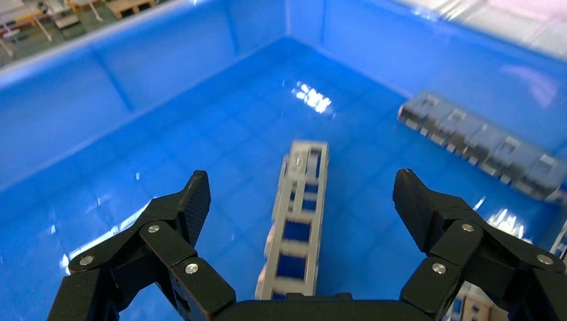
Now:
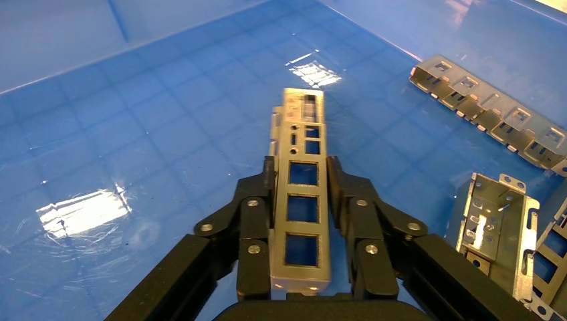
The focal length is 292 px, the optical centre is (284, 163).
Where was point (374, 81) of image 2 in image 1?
[365, 122]
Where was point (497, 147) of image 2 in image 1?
[490, 180]
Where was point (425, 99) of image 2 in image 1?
[416, 136]
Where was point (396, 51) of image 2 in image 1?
[386, 88]
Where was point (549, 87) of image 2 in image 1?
[532, 120]
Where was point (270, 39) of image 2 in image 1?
[266, 87]
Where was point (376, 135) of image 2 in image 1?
[370, 177]
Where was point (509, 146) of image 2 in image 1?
[502, 179]
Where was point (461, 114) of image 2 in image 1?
[452, 148]
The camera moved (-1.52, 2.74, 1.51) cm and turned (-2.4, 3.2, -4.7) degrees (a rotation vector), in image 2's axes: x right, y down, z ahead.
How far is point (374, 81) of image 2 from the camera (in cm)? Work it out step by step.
In image 1: (365, 122)
Lens distortion: small
Without the rotation = (365, 122) rotated by (2.4, -3.2, 4.7) degrees = (352, 116)
Parallax in y = 116 - 81 = 35 px
Pixels from centre = 116 - 163 = -47 px
Depth = (focal length * move down - pixels from centre * move ahead) / parallax = (292 * 2.74 - (-47) * 1.51) / 35 = (800.08 - (-70.97)) / 35 = 871.05 / 35 = 24.9 cm
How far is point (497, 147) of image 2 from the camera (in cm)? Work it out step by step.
In image 1: (490, 180)
Lens distortion: small
Without the rotation = (490, 180) rotated by (2.4, -3.2, 4.7) degrees = (465, 183)
Parallax in y = 183 - 147 = 36 px
Pixels from centre = 183 - 163 = 20 px
Depth = (focal length * move down - pixels from centre * move ahead) / parallax = (292 * 2.74 - 20 * 1.51) / 36 = (800.08 - 30.2) / 36 = 769.88 / 36 = 21.4 cm
